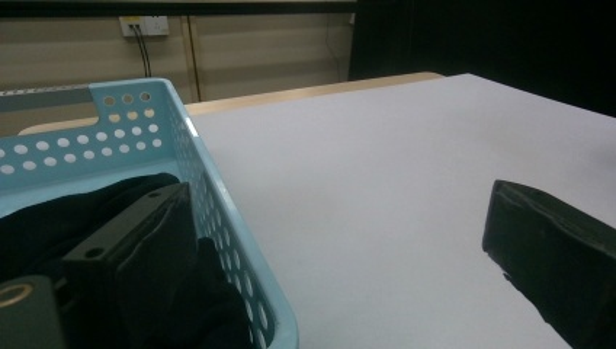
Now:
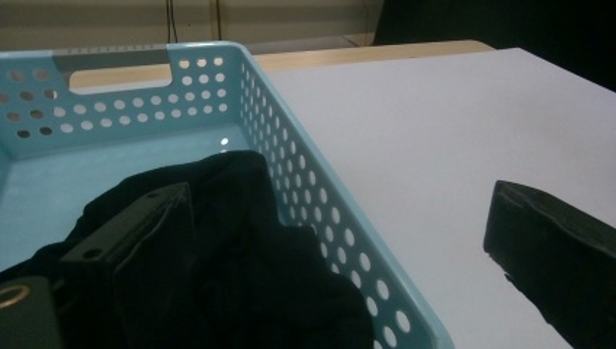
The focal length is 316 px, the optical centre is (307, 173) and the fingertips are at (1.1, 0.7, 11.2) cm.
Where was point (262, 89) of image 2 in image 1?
[177, 115]
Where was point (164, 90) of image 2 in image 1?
[91, 129]
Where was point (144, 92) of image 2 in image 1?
[69, 132]
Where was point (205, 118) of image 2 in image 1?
[139, 155]
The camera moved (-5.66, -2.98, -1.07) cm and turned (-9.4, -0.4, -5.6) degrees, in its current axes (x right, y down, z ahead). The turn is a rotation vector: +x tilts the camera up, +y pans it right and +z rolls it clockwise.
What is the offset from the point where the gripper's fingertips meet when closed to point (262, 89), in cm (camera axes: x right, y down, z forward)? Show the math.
Match in image 1: (177, 115)
Lens distortion: small
With the camera's turn undone = (177, 115) rotated by (9.4, 0.4, 5.6) degrees = (182, 46)
Parallax in x = 182 - 262 = -80 px
Pixels from centre = 182 - 307 = -125 px
Depth = (focal length * move right - pixels from centre * move ahead) / parallax = (316 * (-5.66) - (-125) * (-1.07)) / (-80) = (-1788.56 - 133.75) / (-80) = -1922.31 / (-80) = 24.0 cm
Right of the camera = (x - centre x) * depth / focal length = (262 - 307) * 24.0 / 316 = -3.4 cm
Down from the camera = (y - centre y) * depth / focal length = (89 - 173) * 24.0 / 316 = -6.4 cm
Offset = (right, down, depth) - fingertips = (-3.4, -6.4, 24.0) - (1.1, 0.7, 11.2) = (-4.5, -7.1, 12.8) cm
Between the fingers? no
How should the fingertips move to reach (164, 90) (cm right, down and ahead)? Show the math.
Match in image 1: (91, 129)
Lens distortion: small
With the camera's turn undone = (91, 129) rotated by (9.4, 0.4, 5.6) degrees = (93, 53)
Parallax in x = 93 - 164 = -71 px
Pixels from centre = 93 - 307 = -214 px
Depth = (focal length * move right - pixels from centre * move ahead) / parallax = (316 * (-5.66) - (-214) * (-1.07)) / (-71) = (-1788.56 - 228.98) / (-71) = -2017.54 / (-71) = 28.4 cm
Right of the camera = (x - centre x) * depth / focal length = (164 - 307) * 28.4 / 316 = -12.9 cm
Down from the camera = (y - centre y) * depth / focal length = (90 - 173) * 28.4 / 316 = -7.5 cm
Offset = (right, down, depth) - fingertips = (-12.9, -7.5, 28.4) - (1.1, 0.7, 11.2) = (-14.0, -8.2, 17.2) cm
Between the fingers? no
